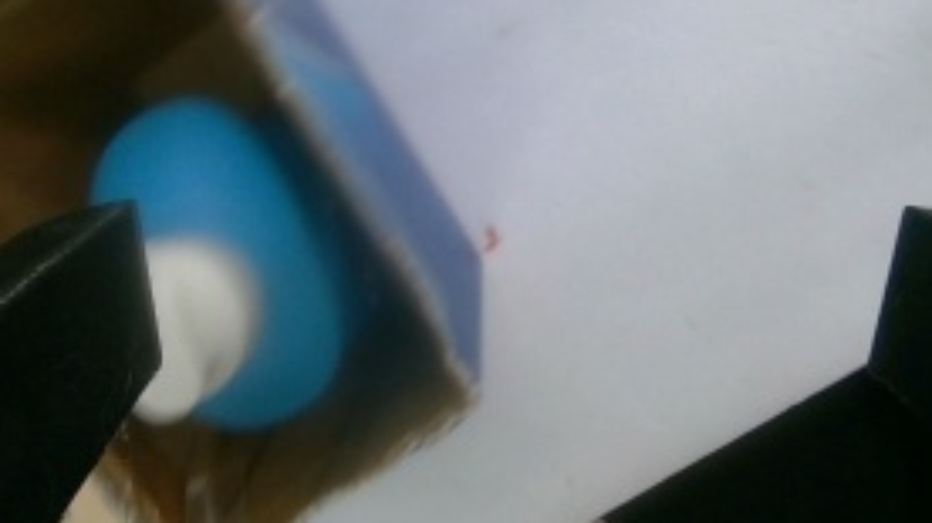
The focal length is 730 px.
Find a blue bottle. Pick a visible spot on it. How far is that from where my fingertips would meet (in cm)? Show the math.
Where the fingertips would meet: at (505, 244), depth: about 11.2 cm
Blue bottle: at (258, 295), depth: about 15.9 cm
Ahead = object depth - fingertip depth = 15.9 - 11.2 = 4.7 cm
Right of the fingertips: about -4.9 cm
Down from the fingertips: about 1.4 cm
Total distance = sqrt(ahead^2 + right^2 + down^2) = sqrt(4.7^2 + (-4.9)^2 + 1.4^2) = 6.9 cm
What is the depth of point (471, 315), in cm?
22.6
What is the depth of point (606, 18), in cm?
32.1
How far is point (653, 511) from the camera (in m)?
0.470
